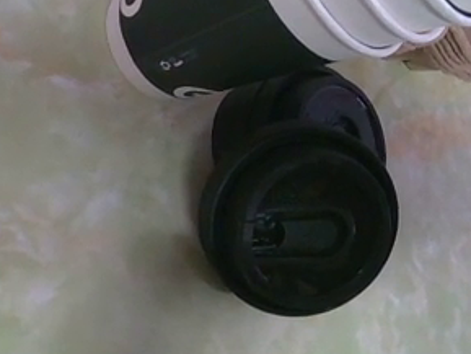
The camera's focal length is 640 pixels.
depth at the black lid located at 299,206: 273 mm
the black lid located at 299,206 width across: 87 mm
